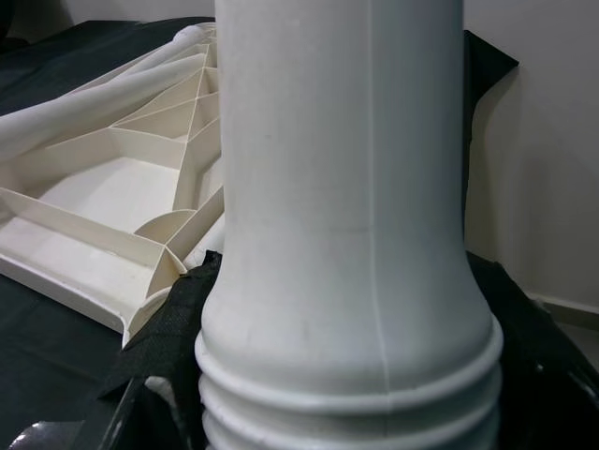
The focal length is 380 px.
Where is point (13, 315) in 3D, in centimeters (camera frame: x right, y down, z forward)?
(-20.8, 6.7, 26.7)

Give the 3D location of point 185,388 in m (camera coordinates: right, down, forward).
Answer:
(-0.019, 0.027, 0.061)

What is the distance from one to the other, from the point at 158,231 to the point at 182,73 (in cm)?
32.0

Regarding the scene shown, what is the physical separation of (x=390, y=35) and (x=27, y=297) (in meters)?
0.321

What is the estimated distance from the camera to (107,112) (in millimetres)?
422

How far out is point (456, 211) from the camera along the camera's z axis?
2.51 inches

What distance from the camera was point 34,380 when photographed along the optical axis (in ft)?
0.743

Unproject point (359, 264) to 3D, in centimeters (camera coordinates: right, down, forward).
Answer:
(0.8, 0.7, 5.7)

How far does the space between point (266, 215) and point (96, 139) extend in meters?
0.385

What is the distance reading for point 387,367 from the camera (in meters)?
0.054

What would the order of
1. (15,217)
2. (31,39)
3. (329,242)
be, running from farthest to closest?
(31,39) > (15,217) > (329,242)

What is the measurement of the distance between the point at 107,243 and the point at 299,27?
10.93 inches

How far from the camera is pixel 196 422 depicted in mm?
62

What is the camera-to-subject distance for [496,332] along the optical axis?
6.3 centimetres

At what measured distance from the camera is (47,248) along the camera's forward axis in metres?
0.297

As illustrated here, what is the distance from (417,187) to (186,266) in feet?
0.655

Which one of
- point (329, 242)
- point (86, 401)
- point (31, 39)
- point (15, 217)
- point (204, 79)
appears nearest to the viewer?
point (329, 242)

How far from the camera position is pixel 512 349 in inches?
2.43

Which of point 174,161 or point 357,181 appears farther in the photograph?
point 174,161

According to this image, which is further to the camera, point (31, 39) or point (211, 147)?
point (31, 39)

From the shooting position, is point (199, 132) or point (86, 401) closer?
point (86, 401)

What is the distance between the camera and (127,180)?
355 mm

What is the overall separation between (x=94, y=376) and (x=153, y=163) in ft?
0.693
